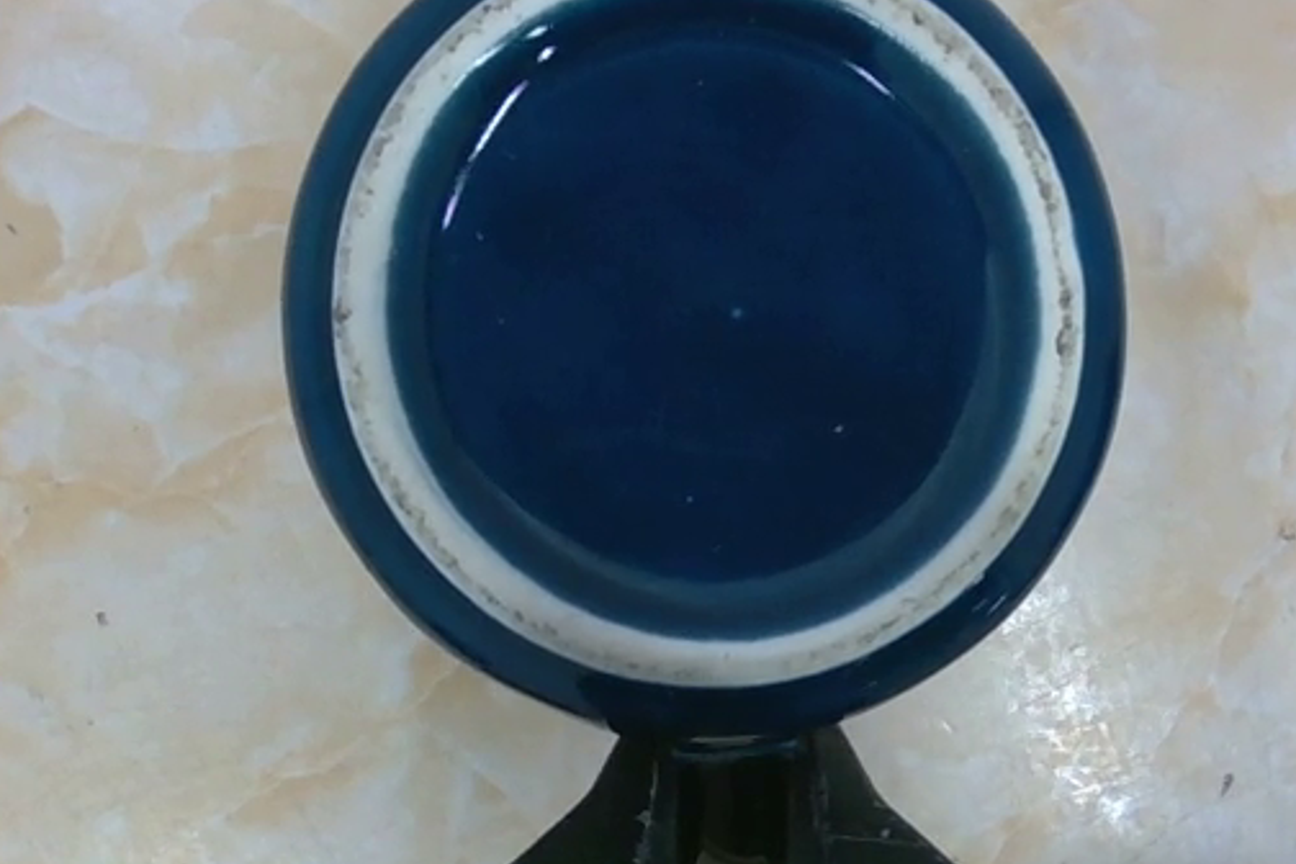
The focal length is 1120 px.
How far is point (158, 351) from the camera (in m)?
0.18
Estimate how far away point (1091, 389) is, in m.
0.11
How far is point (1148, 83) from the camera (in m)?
0.19
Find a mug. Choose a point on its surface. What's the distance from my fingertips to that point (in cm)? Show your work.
Where the fingertips would meet: pixel (740, 733), depth ≈ 14.9 cm
Mug: pixel (703, 268), depth ≈ 10.5 cm
Forward = object depth − fingertip depth = 10.5 − 14.9 = -4.4 cm
Right of the fingertips ≈ -0.4 cm
Down from the fingertips ≈ -5.0 cm
Straight-line distance = √(forward² + right² + down²) = √((-4.4)² + (-0.4)² + (-5.0)²) = 6.7 cm
